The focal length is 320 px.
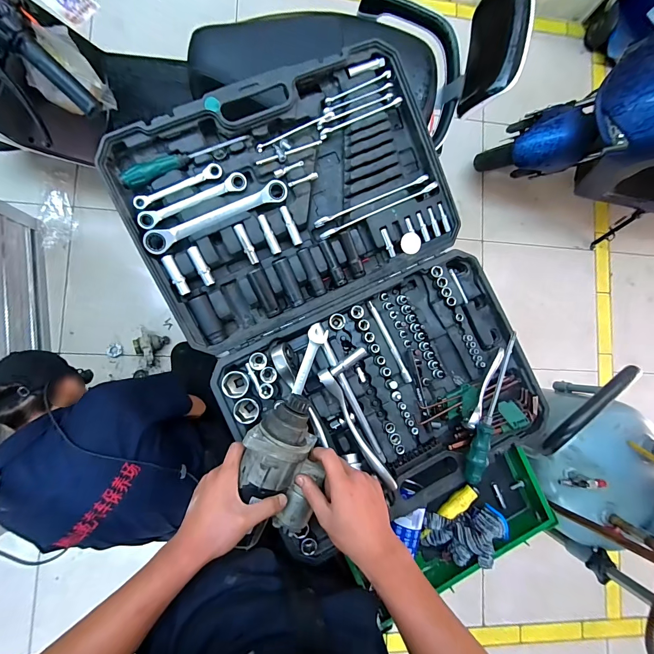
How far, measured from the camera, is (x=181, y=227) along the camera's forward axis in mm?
495

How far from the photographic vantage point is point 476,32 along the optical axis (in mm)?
681

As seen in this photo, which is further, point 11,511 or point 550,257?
point 550,257

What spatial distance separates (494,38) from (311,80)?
42.6 cm

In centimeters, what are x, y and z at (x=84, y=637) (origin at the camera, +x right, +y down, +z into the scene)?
(-23.7, 30.4, 31.6)

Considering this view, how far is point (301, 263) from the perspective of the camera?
0.529 metres

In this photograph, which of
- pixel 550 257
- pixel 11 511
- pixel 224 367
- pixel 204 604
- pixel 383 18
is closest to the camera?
pixel 204 604

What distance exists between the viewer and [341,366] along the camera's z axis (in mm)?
513

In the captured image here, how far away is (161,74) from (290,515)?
131.8 centimetres

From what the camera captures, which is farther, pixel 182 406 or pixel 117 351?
pixel 117 351

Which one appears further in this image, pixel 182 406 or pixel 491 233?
pixel 491 233

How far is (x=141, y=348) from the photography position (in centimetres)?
125.9

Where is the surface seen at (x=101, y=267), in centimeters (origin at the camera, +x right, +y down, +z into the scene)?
(-94.9, -25.2, 136.1)

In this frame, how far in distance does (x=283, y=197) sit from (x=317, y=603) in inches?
21.57

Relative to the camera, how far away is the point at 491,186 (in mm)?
1510

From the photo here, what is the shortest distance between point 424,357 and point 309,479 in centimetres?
27.8

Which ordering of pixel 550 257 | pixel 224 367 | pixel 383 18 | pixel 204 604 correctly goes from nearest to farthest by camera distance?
1. pixel 204 604
2. pixel 224 367
3. pixel 383 18
4. pixel 550 257

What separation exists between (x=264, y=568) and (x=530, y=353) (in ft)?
5.101

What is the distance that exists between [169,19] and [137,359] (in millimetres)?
1518

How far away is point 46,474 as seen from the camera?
0.727 metres

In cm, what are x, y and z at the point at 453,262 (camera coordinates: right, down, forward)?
(22.2, -11.4, 56.7)

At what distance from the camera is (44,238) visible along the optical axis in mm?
1260

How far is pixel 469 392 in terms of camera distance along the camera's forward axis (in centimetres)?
54.0
